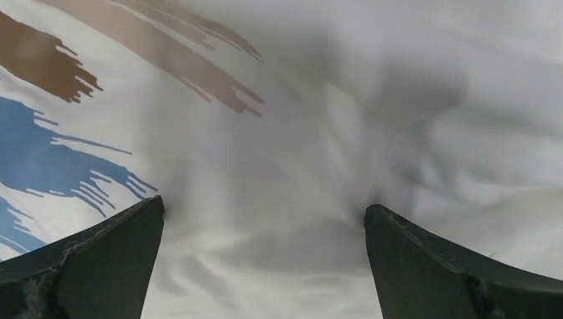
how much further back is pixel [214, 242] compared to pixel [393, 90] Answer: 1.3 in
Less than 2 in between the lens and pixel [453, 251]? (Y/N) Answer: N
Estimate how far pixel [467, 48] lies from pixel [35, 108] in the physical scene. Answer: 7.0 in
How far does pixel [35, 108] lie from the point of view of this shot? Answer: 6.2 in
